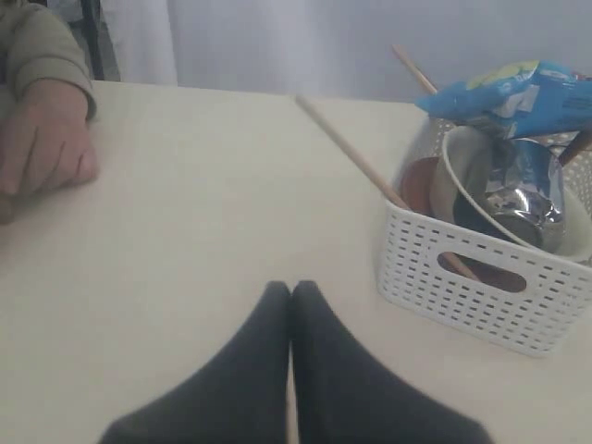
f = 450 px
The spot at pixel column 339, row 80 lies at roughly 95.7 centimeters from the camera.
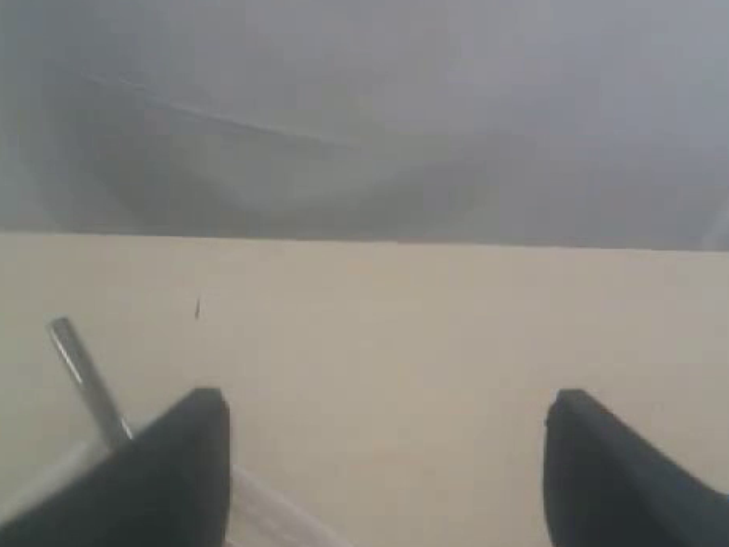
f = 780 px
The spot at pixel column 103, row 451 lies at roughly 43.7 centimeters from the camera.
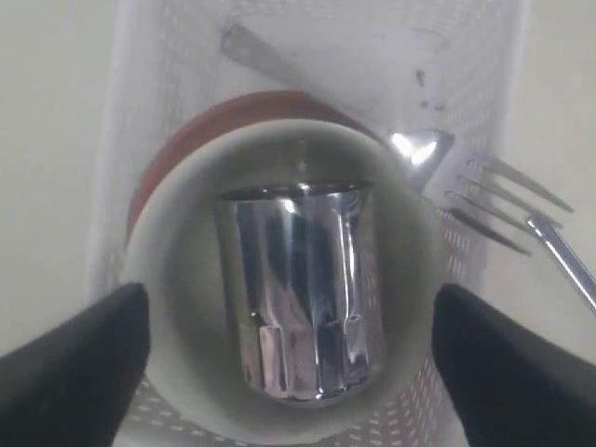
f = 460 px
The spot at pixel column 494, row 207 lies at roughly 24.9 centimeters from the camera.
